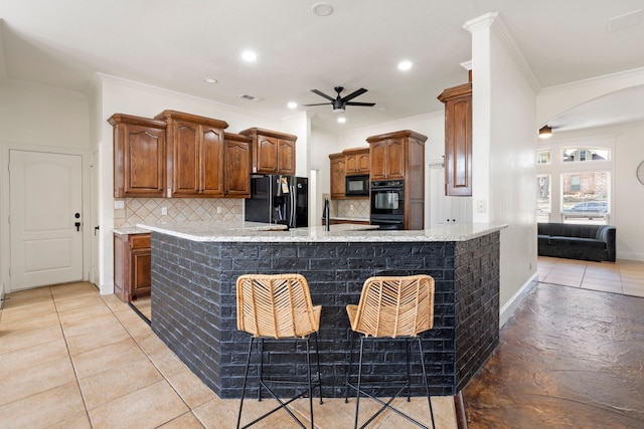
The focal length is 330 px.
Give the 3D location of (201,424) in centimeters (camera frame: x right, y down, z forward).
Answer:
(-67, 117, 183)

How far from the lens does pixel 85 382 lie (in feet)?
7.41

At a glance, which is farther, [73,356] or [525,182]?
[525,182]

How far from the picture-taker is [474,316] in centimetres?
236

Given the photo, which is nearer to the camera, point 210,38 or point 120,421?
point 120,421

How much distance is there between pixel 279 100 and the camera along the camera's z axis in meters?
5.28

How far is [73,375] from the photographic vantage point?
7.72 feet

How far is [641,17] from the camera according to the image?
2.93 metres

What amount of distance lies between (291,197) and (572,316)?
3.96 m

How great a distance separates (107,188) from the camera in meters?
4.29

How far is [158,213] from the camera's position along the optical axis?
15.6 feet

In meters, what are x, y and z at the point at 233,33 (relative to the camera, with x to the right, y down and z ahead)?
(-0.87, -1.78, 3.23)

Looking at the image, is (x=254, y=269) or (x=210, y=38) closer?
(x=254, y=269)

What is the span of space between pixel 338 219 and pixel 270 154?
2.37m

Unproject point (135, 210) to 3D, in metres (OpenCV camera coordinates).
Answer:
(-2.59, -0.06, 4.55)

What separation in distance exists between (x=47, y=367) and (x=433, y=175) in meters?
5.83

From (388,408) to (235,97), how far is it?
473 centimetres

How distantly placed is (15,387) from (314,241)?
2.25m

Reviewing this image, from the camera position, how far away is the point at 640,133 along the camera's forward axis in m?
6.69

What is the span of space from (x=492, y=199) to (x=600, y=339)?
5.26 ft

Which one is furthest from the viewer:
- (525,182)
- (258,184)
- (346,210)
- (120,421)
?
(346,210)

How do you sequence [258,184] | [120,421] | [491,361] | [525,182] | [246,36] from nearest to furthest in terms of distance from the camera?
[120,421]
[491,361]
[246,36]
[525,182]
[258,184]

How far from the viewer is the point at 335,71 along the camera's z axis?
13.6ft
